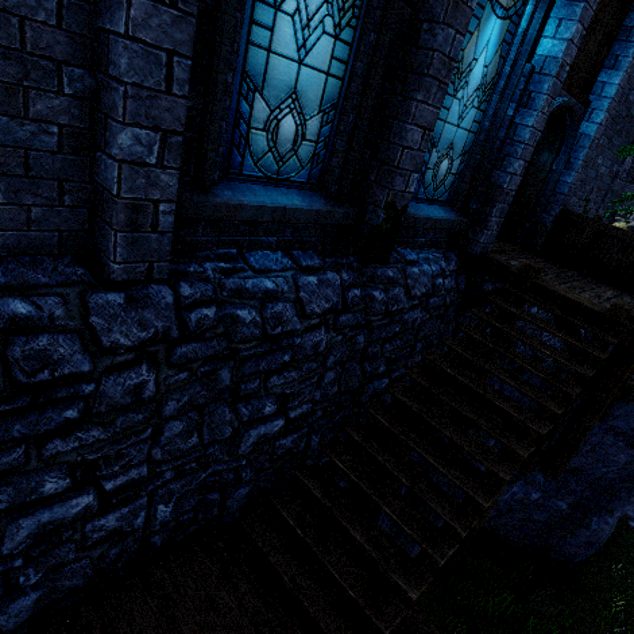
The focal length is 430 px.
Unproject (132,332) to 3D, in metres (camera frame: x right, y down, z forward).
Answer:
(-1.42, 0.12, 3.53)

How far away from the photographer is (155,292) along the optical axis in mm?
3690

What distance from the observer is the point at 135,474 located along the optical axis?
407cm

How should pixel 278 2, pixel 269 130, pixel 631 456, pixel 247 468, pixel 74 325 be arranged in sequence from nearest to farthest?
1. pixel 74 325
2. pixel 278 2
3. pixel 269 130
4. pixel 247 468
5. pixel 631 456

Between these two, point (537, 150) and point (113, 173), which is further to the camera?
point (537, 150)

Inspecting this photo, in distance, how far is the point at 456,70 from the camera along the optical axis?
5.49m

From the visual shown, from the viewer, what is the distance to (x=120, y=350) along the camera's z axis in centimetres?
353

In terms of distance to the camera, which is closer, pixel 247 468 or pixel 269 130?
pixel 269 130

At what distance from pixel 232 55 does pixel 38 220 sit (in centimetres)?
194

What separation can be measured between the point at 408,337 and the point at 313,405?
6.24ft

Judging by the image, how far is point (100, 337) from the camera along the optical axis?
341 cm

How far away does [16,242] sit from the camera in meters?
3.29

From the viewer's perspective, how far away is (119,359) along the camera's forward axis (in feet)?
11.6

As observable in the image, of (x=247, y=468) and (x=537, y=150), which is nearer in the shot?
(x=247, y=468)

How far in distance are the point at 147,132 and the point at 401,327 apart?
4.26 metres

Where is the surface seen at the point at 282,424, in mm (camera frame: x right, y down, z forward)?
(-387, 1277, 5173)

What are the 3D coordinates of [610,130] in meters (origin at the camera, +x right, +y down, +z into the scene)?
(7.25, -4.61, 10.04)

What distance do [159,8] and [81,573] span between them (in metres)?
4.49

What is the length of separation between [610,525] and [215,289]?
11.4 metres

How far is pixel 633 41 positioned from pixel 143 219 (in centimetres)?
959

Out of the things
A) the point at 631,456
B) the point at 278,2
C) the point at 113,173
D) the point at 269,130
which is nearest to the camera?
the point at 113,173

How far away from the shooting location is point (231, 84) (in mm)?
3678

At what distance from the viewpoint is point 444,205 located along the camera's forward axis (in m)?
6.86
